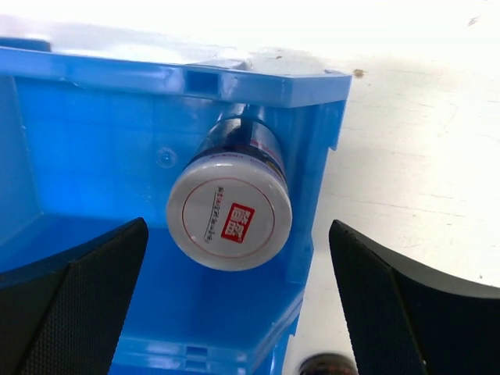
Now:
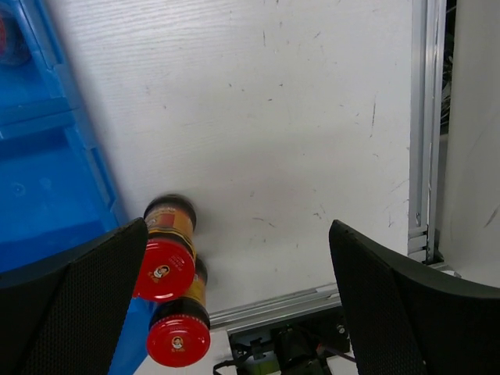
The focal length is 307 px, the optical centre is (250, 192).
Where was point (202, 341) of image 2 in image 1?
out of view
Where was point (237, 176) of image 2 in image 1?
hidden
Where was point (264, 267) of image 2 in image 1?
out of view
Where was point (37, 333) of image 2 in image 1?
on the gripper
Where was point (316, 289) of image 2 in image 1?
out of view
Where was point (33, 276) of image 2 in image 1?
on the gripper
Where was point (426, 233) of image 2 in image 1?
out of view
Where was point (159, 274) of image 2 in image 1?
out of view
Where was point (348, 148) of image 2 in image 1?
out of view
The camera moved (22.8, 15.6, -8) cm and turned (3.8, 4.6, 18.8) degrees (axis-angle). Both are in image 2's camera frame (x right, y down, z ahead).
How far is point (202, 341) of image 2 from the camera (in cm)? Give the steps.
In image 1: out of view, so can't triangulate
Estimated depth ≈ 32.0 cm
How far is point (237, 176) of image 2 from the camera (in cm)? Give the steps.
In image 1: hidden, so can't triangulate
Estimated depth ≈ 40.8 cm
